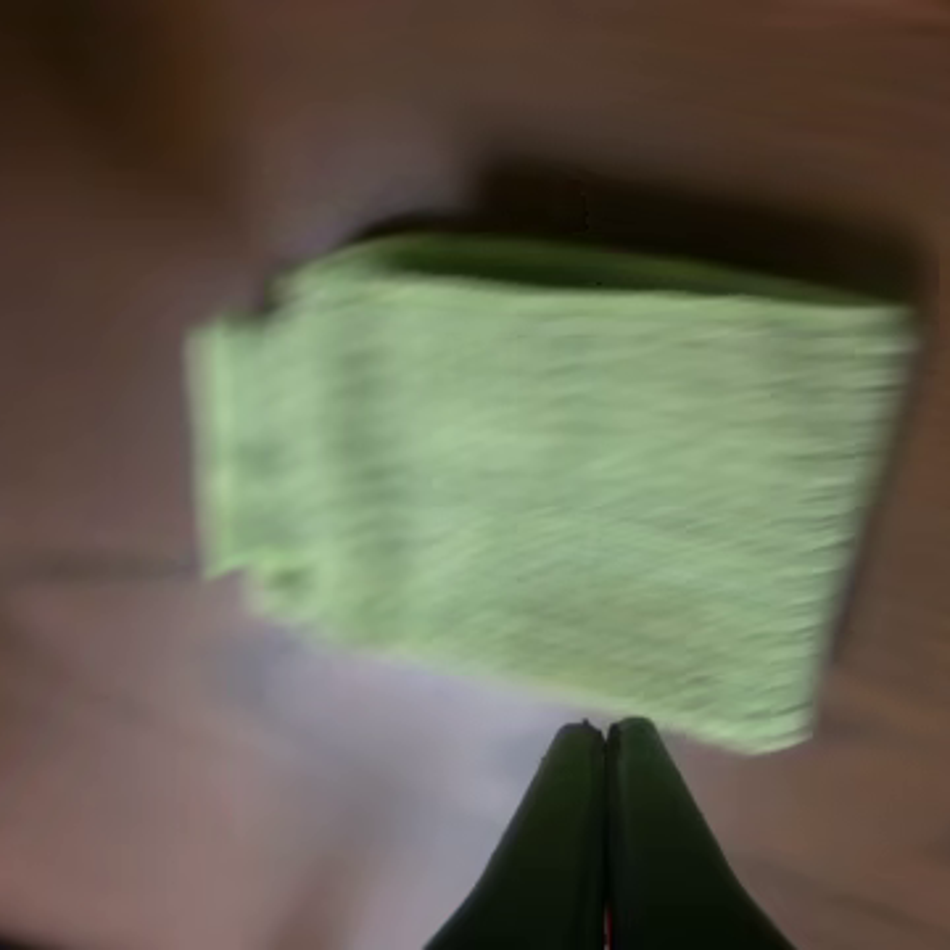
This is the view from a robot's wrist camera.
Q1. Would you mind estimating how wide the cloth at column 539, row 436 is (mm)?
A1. 117mm.

